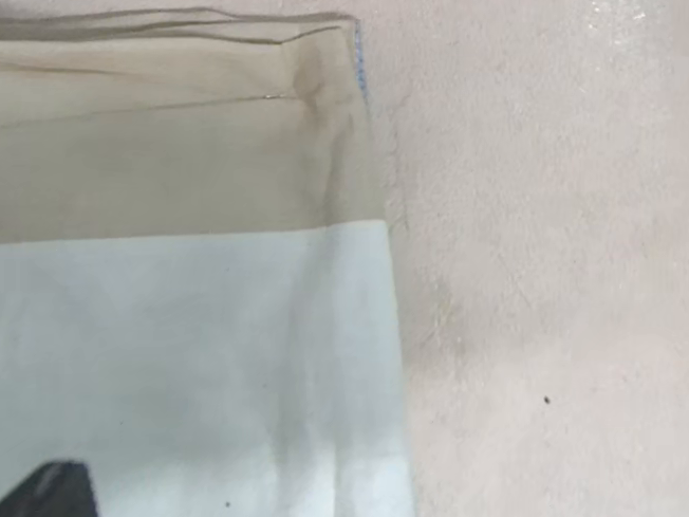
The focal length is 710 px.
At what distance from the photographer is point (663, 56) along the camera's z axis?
225 millimetres

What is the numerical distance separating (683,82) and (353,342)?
136 millimetres

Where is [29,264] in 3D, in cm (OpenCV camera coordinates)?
(-8.4, -0.1, 21.0)

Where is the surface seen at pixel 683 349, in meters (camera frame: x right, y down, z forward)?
(0.104, 0.026, 0.217)

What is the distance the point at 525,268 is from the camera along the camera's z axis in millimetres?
217

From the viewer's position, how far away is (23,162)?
0.698ft

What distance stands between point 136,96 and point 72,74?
0.062 feet

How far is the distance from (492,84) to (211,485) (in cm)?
13.3

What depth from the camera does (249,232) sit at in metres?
0.21

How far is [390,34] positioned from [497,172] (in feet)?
0.18

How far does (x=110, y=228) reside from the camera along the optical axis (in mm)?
212

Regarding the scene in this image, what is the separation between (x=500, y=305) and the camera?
0.22 meters

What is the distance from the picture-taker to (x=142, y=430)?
206 mm

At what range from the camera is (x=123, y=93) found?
0.698ft

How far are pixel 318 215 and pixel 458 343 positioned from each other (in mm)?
54

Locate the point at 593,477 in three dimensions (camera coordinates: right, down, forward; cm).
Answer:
(7.2, 5.7, 21.3)

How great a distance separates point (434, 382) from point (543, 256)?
4.8cm

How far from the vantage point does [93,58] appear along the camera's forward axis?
21.0cm
